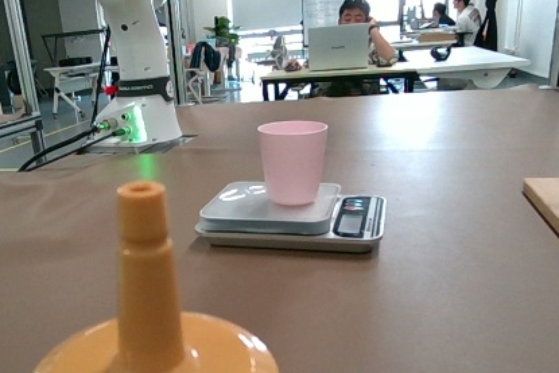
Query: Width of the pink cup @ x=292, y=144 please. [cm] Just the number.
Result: 6.6
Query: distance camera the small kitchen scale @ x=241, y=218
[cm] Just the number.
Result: 56.0
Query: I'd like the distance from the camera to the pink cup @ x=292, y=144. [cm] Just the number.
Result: 54.4
